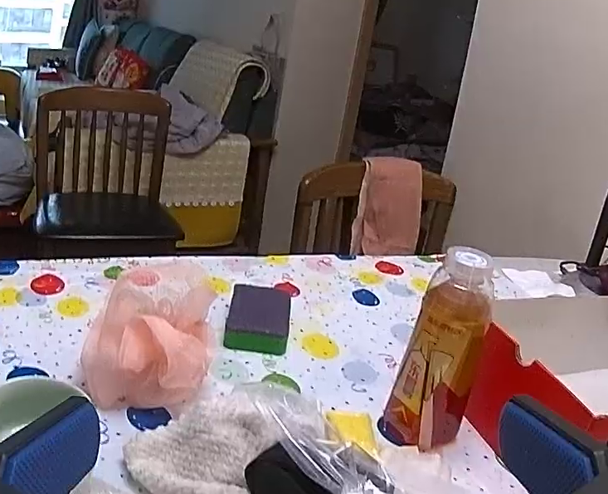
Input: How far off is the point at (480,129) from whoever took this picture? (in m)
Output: 1.45 m
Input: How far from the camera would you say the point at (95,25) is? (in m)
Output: 4.23 m
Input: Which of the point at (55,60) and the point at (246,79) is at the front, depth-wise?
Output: the point at (246,79)
